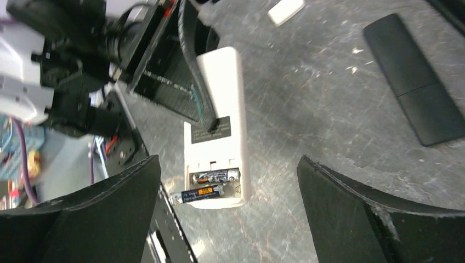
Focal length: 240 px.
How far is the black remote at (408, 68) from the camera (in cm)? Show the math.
Real size ≈ 15.0 cm
Edges: (381, 18), (447, 141)
Size in the image = √((447 - 381)² + (141 - 18)²) = 140 px
Distance = focal length · real size / size in the image = 240 · 15.0 / 140 = 25.7 cm
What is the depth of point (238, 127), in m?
0.18
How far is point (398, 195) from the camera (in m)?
0.23
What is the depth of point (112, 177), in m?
0.10
